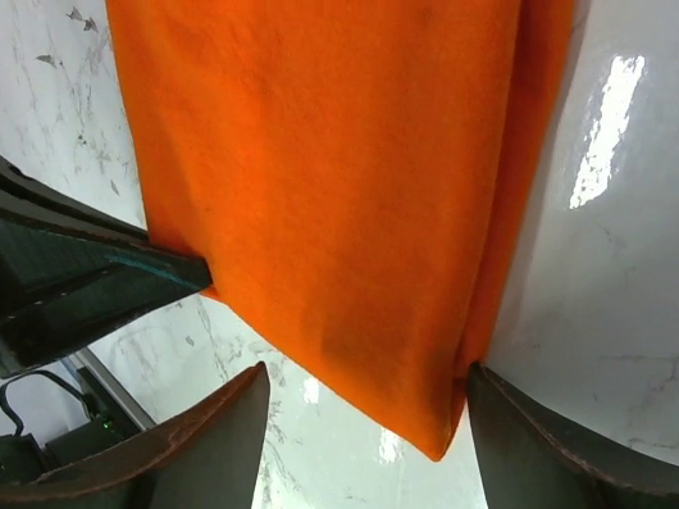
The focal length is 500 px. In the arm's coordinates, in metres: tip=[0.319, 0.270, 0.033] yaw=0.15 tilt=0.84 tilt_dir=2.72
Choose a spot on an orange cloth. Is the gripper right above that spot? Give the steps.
Orange cloth: pixel (338, 150)
Where the gripper would land: (389, 365)
Gap right in the image ≈ -0.019 m
Gap up in the image ≈ 0.063 m
Image right, in the arm's axes = (cos(yaw), sin(yaw)) = (cos(0.15), sin(0.15)) = (0.989, 0.149)
Image up, in the arm's axes = (-sin(yaw), cos(yaw)) = (-0.149, 0.989)
Move = gap right * image right + gap up * image up = -0.019 * (0.989, 0.149) + 0.063 * (-0.149, 0.989) = (-0.028, 0.059) m
Target = tip + move = (0.319, 0.270) + (-0.028, 0.059) = (0.291, 0.329) m
Distance to move = sqrt((-0.028)^2 + 0.059^2) = 0.065 m
Lined up (within 0.02 m)? 0.065 >= 0.02, so no
